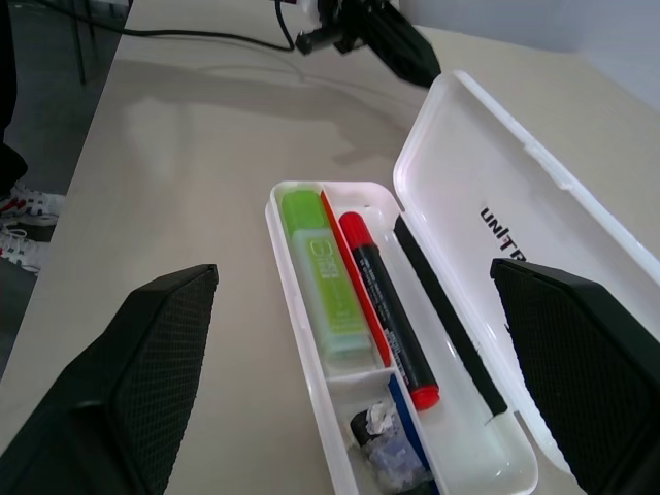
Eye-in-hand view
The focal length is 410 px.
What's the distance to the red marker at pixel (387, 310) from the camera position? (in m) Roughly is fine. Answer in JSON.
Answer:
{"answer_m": 0.22}
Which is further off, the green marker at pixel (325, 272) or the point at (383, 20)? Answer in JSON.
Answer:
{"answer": "point at (383, 20)"}
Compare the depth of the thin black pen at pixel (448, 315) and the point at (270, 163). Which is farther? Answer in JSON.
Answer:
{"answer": "point at (270, 163)"}
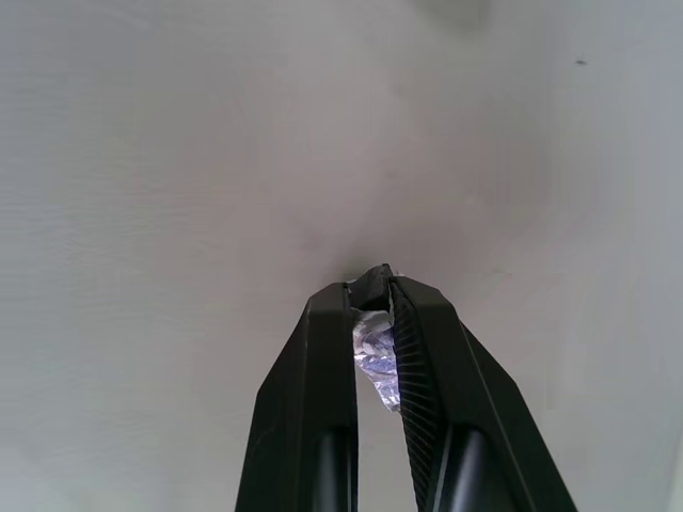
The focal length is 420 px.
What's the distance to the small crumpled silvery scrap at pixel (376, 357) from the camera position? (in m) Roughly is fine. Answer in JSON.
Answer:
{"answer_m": 0.10}
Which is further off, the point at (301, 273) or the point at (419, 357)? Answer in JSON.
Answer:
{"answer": "point at (301, 273)"}
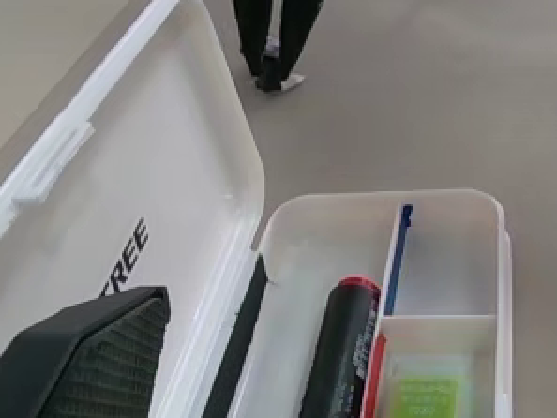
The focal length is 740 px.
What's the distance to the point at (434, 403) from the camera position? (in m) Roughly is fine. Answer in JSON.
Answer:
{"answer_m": 0.18}
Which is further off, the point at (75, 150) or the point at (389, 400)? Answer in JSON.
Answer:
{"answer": "point at (389, 400)"}
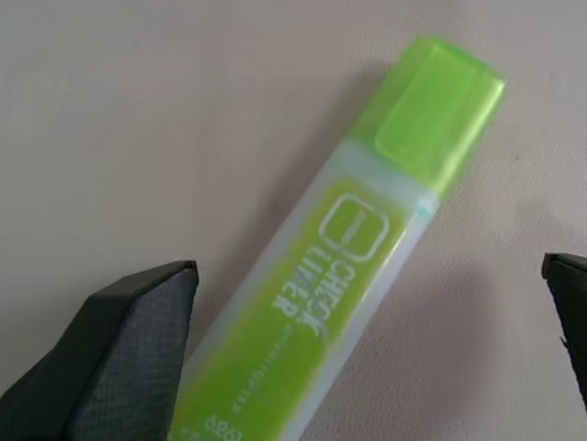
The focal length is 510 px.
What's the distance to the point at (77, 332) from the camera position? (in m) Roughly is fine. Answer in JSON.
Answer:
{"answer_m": 0.07}
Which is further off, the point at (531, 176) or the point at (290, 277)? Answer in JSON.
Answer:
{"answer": "point at (531, 176)"}
